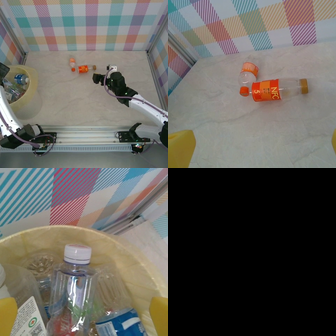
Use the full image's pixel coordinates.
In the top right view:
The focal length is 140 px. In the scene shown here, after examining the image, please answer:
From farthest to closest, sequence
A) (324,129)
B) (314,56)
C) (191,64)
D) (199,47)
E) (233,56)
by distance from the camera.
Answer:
(191,64) → (199,47) → (233,56) → (314,56) → (324,129)

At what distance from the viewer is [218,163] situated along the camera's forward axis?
0.35 meters

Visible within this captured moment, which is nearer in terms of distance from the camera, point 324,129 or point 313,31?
point 324,129

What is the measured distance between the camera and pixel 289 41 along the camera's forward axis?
530 millimetres

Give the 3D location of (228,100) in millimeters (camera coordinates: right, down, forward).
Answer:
(-81, 55, 484)

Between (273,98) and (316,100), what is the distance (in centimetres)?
11.2

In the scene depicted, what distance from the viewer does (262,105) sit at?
0.41 meters

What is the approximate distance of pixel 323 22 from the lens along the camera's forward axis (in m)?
0.44

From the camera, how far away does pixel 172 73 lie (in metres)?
0.76

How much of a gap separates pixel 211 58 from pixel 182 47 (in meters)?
0.18

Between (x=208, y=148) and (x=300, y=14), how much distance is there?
0.50 metres

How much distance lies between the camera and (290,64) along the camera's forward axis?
0.47m

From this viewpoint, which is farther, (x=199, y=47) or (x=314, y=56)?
(x=199, y=47)

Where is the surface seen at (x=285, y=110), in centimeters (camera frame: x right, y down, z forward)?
(9.1, 7.1, 36.4)

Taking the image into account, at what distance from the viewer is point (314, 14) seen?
42.5 centimetres

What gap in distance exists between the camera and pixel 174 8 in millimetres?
600

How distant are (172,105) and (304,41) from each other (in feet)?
1.98
